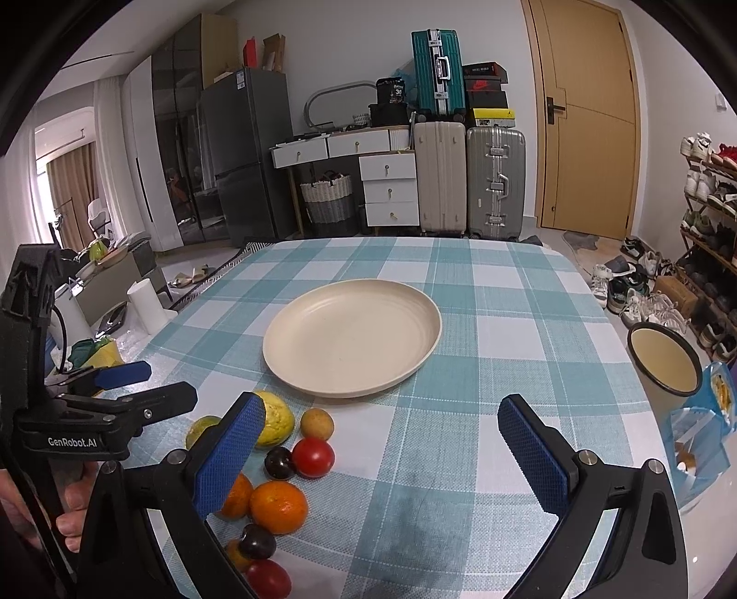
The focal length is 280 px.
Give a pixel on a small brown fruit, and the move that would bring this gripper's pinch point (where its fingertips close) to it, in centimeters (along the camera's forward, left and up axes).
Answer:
(317, 422), offset (8.0, 5.2, -4.5)

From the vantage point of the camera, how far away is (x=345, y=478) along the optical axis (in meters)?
0.188

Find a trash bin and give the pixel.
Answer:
[663, 360]

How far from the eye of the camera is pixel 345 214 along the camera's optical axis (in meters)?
1.795

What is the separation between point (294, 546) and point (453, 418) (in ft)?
0.541

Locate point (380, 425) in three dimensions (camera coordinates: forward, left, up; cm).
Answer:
(22.8, 0.1, -9.0)

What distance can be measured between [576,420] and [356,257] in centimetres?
43.5

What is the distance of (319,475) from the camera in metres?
0.181

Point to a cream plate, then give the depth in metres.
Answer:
(350, 336), 0.322 metres

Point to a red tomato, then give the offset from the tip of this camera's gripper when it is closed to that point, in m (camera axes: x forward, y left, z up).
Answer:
(313,455), offset (0.053, 0.050, -0.061)

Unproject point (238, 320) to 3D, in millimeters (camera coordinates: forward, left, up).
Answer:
(379, 212, -2)

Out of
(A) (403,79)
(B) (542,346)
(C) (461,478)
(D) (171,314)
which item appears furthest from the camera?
(A) (403,79)

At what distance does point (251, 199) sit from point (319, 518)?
211.5 cm

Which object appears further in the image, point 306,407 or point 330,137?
point 330,137

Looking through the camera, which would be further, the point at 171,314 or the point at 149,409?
the point at 171,314

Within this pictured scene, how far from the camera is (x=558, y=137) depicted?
142.9 cm

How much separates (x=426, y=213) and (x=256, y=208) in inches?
47.71

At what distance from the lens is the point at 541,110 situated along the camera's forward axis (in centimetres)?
135.2

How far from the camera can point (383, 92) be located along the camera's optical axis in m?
1.277

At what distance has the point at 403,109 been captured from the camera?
1346 millimetres

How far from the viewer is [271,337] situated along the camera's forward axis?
30.2cm
